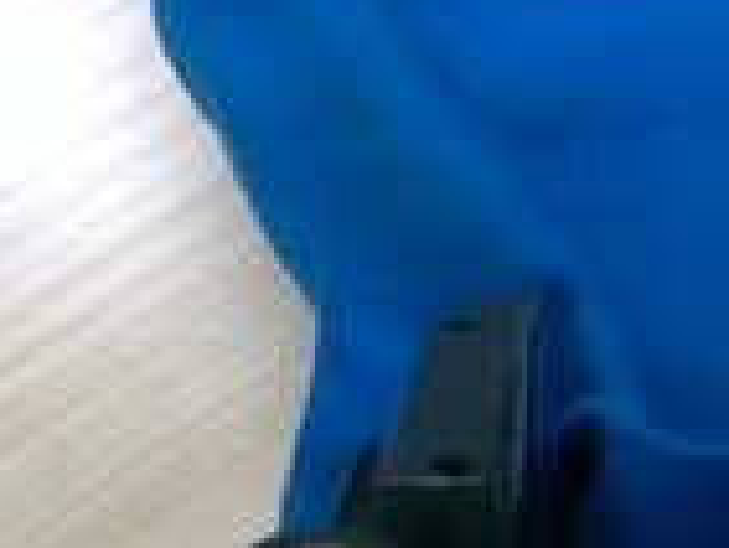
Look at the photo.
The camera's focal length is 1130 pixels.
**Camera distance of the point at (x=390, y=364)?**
12.9 cm

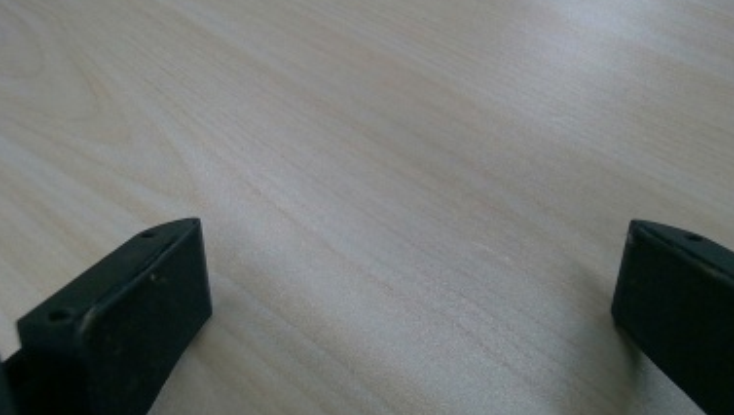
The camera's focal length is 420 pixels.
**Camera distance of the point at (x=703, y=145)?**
11.9 cm

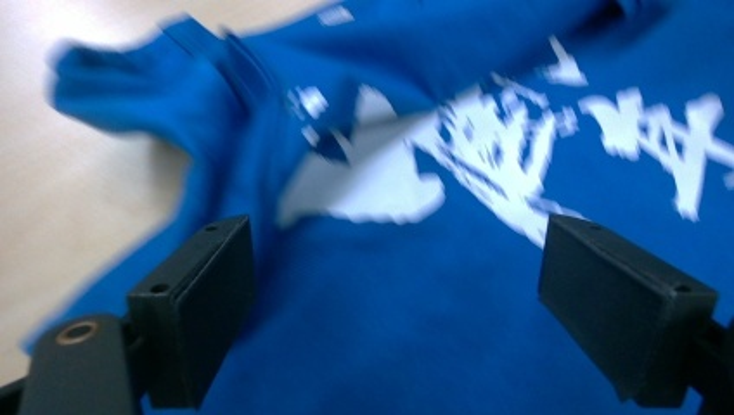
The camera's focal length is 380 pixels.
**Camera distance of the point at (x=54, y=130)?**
16.6 cm

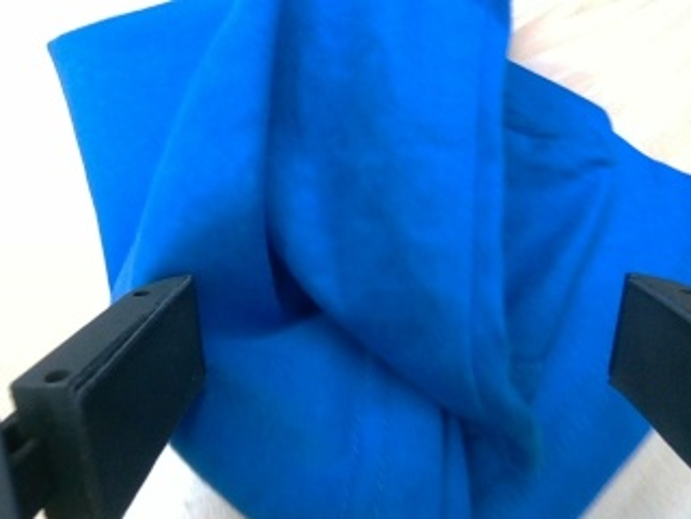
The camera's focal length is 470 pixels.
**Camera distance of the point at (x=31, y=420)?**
5.9 cm

